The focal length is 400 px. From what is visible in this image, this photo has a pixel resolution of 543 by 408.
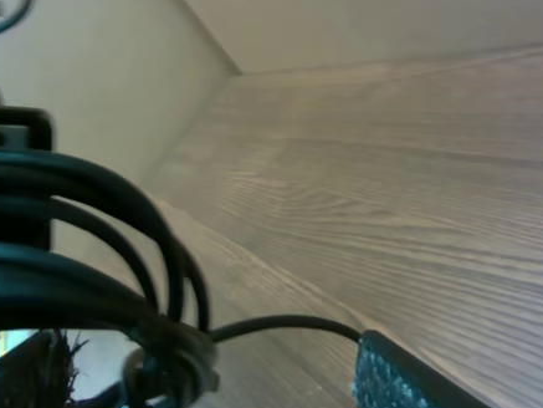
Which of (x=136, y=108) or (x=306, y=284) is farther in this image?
(x=136, y=108)

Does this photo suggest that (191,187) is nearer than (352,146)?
No

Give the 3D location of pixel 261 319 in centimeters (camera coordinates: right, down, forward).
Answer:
(-1.3, 14.0, 49.6)

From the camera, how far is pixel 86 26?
32.63 inches

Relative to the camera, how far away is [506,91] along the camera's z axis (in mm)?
493

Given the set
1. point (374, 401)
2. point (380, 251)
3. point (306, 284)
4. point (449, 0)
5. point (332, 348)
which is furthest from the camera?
point (449, 0)

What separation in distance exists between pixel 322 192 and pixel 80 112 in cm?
60.8

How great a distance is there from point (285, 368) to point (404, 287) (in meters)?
0.150

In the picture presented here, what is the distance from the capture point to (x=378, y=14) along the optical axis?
0.604 meters

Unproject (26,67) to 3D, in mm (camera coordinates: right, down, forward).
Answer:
(-511, -285, 778)

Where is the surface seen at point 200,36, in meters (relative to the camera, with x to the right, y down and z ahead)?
(-0.177, -0.417, 0.985)

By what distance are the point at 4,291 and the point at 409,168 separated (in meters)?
0.491

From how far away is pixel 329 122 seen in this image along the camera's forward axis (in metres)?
0.665

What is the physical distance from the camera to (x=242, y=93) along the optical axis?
0.942 m

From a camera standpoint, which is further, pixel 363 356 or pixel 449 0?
pixel 449 0

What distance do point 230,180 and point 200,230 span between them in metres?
0.110

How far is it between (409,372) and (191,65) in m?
1.015

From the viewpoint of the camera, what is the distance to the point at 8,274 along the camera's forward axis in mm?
71

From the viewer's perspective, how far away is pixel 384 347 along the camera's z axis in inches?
3.39

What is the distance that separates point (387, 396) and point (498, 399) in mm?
297

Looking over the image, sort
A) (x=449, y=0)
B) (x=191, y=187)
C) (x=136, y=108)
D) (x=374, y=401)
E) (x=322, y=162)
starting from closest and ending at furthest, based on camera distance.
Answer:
1. (x=374, y=401)
2. (x=449, y=0)
3. (x=322, y=162)
4. (x=191, y=187)
5. (x=136, y=108)

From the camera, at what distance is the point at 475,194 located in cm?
43.5

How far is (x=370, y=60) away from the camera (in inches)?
27.35
